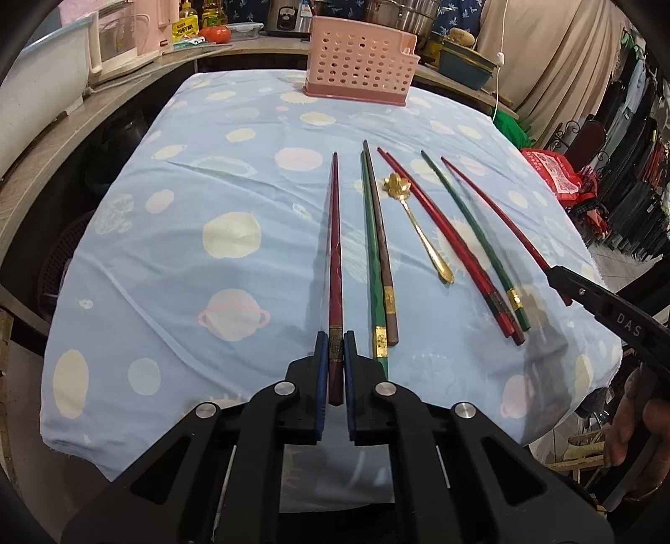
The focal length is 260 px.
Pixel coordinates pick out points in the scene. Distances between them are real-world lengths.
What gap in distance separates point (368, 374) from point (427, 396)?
8.0 cm

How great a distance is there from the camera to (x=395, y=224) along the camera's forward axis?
0.209m

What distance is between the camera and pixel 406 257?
0.627 feet

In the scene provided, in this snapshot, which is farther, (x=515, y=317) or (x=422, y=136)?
(x=422, y=136)

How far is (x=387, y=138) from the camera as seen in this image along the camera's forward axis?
29.3cm

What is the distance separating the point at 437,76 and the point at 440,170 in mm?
633

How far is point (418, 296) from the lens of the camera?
0.174 m

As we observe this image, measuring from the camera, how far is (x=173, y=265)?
6.17 inches

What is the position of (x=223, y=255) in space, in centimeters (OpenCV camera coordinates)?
(-7.8, -1.2, 16.8)

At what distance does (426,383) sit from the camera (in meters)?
0.141

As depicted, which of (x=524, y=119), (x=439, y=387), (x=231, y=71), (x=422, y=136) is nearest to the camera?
(x=439, y=387)

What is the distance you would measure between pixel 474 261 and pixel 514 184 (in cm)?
23.1

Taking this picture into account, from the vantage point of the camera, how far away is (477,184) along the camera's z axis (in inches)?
10.88

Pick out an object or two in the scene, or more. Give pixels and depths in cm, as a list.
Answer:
- gold spoon [414, 221]: 21.5 cm
- green chopstick [477, 230]: 22.3 cm
- dark red chopstick [335, 247]: 17.7 cm
- pink basket [361, 67]: 31.6 cm

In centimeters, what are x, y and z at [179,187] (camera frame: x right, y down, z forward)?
(-14.4, -7.8, 19.8)

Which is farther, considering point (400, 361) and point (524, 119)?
point (524, 119)

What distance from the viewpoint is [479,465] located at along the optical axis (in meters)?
0.039

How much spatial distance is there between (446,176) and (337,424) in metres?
0.275
